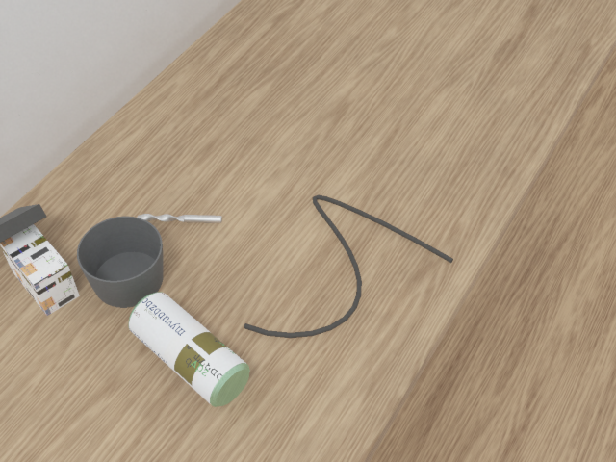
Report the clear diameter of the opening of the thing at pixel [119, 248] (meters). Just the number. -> 0.088
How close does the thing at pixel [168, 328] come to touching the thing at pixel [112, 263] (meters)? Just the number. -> 0.020
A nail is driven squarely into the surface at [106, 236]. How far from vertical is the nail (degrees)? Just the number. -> 83
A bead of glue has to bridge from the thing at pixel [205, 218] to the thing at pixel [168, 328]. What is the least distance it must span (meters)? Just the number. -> 0.127
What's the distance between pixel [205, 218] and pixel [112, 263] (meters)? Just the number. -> 0.120
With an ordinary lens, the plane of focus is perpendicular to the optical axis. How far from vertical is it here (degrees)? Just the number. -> 50
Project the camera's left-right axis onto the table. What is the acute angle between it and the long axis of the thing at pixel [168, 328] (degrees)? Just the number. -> 43
